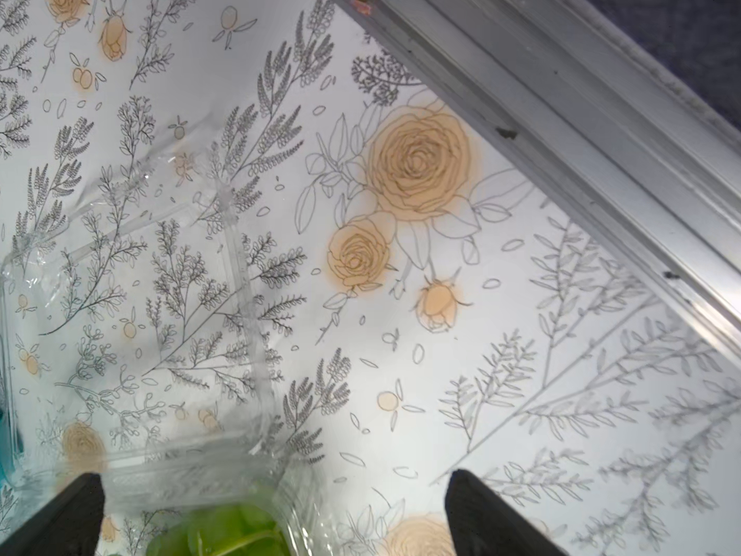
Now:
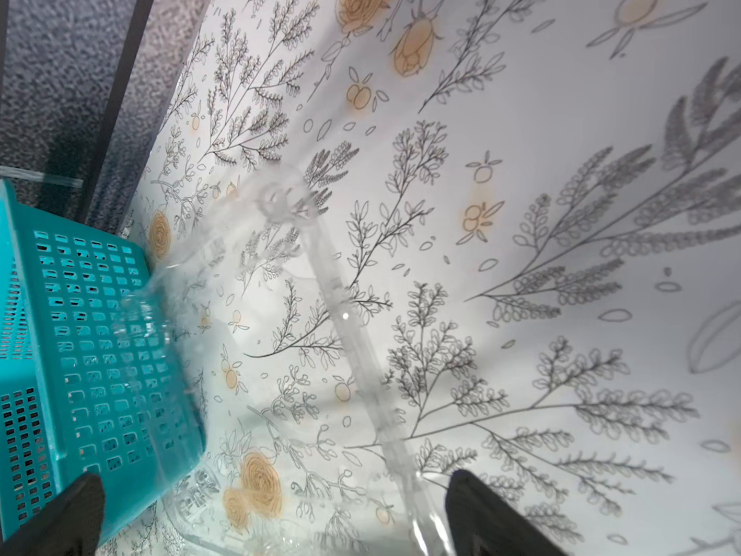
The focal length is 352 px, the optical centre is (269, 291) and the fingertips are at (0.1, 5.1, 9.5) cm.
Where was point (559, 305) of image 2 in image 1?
[237, 213]
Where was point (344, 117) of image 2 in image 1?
[75, 96]
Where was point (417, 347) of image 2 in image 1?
[170, 271]
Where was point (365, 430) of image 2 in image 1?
[152, 354]
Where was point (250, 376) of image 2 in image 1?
[50, 353]
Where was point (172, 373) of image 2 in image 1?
out of view
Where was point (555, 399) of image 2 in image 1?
[250, 275]
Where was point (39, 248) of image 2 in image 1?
out of view
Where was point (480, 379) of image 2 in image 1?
[211, 279]
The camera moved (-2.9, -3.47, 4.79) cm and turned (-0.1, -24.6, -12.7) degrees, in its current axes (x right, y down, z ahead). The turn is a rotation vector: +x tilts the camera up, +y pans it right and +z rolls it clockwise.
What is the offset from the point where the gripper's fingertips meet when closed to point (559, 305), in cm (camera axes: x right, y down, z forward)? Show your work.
Match in image 1: (237, 213)
Lens distortion: small
With the camera's turn undone = (237, 213) rotated by (0.1, 24.6, 12.7) degrees = (412, 219)
Disparity in x = 412 - 559 = -147 px
Pixels from centre = 412 - 269 = 143 px
Depth = (focal length * move right - pixels from centre * move ahead) / disparity = (352 * (-2.9) - 143 * 4.79) / (-147) = (-1020.8 - 684.97) / (-147) = -1705.77 / (-147) = 11.6 cm
Right of the camera = (x - centre x) * depth / focal length = (559 - 269) * 11.6 / 352 = 9.6 cm
Down from the camera = (y - centre y) * depth / focal length = (305 - 291) * 11.6 / 352 = 0.5 cm
From the fingertips = (right, down, depth) - fingertips = (9.6, 0.5, 11.6) - (0.1, 5.1, 9.5) = (9.5, -4.6, 2.1) cm
Is that point where the fingertips would close? no
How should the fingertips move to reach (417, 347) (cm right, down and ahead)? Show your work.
Match in image 1: (170, 271)
Lens distortion: small
With the camera's turn undone = (170, 271) rotated by (0.1, 24.6, 12.7) degrees = (330, 267)
Disparity in x = 330 - 417 = -87 px
Pixels from centre = 330 - 269 = 61 px
Depth = (focal length * move right - pixels from centre * move ahead) / disparity = (352 * (-2.9) - 61 * 4.79) / (-87) = (-1020.8 - 292.19) / (-87) = -1312.99 / (-87) = 15.1 cm
Right of the camera ~ 6.3 cm
Down from the camera ~ 2.2 cm
From the fingertips = (right, down, depth) - fingertips = (6.3, 2.2, 15.1) - (0.1, 5.1, 9.5) = (6.2, -2.9, 5.6) cm
Is that point where the fingertips would close? no
